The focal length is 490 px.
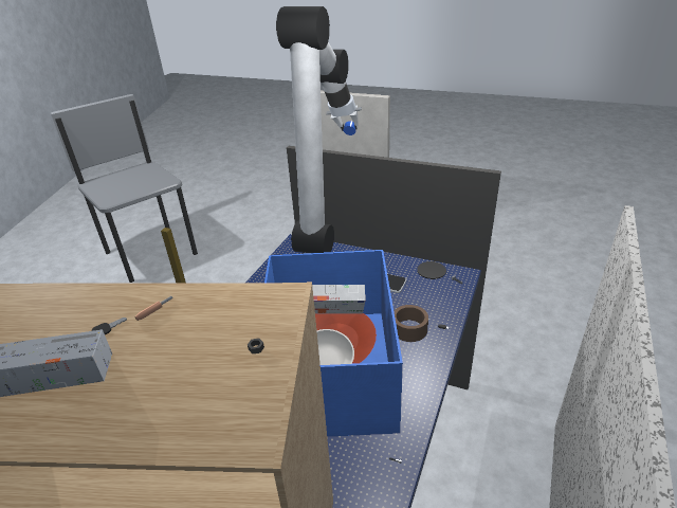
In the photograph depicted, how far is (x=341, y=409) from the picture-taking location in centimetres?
102.9

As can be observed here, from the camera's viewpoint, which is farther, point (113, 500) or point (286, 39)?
point (286, 39)

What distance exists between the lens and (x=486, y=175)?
1450 mm

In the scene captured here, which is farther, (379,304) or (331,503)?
(379,304)

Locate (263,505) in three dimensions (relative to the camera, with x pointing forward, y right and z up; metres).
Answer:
(0.682, -0.104, -0.349)

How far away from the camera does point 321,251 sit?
1417 millimetres

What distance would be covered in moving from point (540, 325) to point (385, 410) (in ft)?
4.799

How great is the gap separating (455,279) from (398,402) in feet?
1.935

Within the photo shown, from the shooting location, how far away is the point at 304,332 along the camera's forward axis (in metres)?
0.586

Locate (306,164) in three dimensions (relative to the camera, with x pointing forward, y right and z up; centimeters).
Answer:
(131.2, -8.6, 23.9)

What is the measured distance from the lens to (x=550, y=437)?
1765 mm

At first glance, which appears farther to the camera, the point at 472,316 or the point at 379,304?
the point at 472,316

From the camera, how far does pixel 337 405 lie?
1.023 metres

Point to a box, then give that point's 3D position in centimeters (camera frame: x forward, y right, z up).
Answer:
(339,298), at (113.8, 0.1, -10.4)

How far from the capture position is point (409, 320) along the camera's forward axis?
138.0cm

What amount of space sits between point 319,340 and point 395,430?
25.7 cm

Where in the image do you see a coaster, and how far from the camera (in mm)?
[432, 270], 1563 mm

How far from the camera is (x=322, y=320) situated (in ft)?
4.038

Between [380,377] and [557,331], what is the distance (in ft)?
5.011
